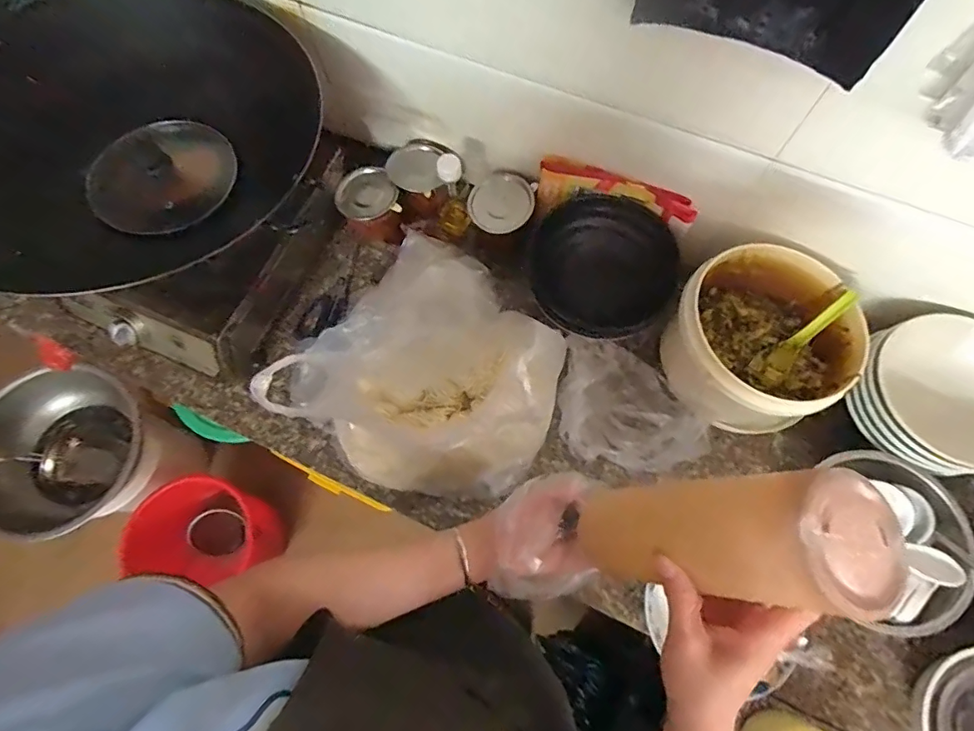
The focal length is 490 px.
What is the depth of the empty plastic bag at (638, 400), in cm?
66.1
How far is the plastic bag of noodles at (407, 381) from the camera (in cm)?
61.7
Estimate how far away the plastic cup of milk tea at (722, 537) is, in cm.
33.9
